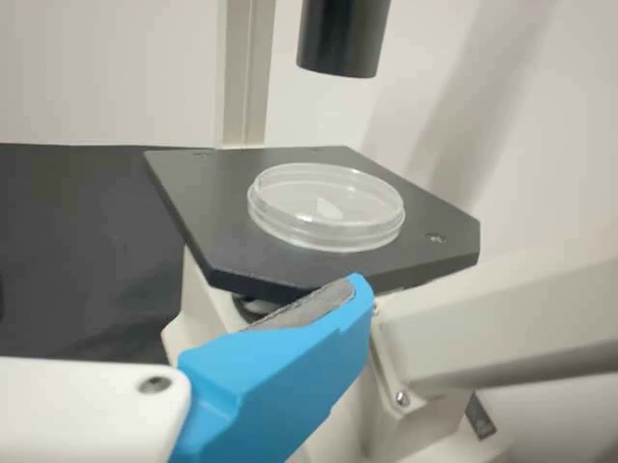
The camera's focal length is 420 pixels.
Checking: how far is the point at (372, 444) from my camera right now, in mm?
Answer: Approximately 198 mm.
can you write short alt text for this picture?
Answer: a blue-tipped gripper in front of a clear petri dish on a dark platform.
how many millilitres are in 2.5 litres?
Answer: 2500 millilitres
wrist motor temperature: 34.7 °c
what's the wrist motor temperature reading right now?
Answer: 34.7 °c
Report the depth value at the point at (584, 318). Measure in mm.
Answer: Roughly 116 mm.
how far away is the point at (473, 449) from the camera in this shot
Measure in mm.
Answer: It's about 219 mm away.
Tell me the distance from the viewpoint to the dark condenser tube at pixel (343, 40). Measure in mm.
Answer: 213 mm, roughly.
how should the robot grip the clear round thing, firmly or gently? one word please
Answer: gently
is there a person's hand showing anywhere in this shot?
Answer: no, there isn't
